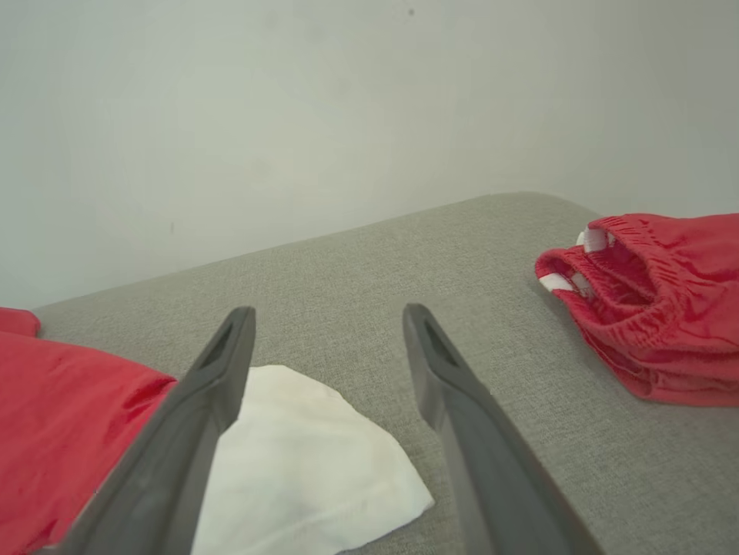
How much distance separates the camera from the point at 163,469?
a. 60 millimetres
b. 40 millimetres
a

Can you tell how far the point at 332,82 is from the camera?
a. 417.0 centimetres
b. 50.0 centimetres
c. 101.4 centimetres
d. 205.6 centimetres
b

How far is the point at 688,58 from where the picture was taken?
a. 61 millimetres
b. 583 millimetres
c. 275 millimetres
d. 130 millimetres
b

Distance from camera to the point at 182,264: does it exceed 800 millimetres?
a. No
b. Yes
a

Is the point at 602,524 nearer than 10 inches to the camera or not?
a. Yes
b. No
a

